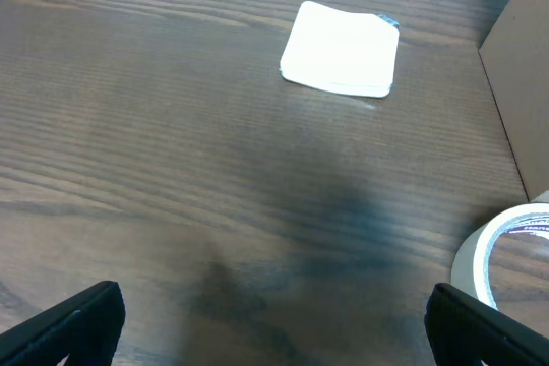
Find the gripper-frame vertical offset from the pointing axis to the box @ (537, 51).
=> Up: 0.058 m
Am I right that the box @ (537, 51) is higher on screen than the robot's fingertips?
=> Yes
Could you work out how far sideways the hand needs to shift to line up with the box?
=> Right: 0.157 m
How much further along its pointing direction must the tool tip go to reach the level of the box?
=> 0.137 m
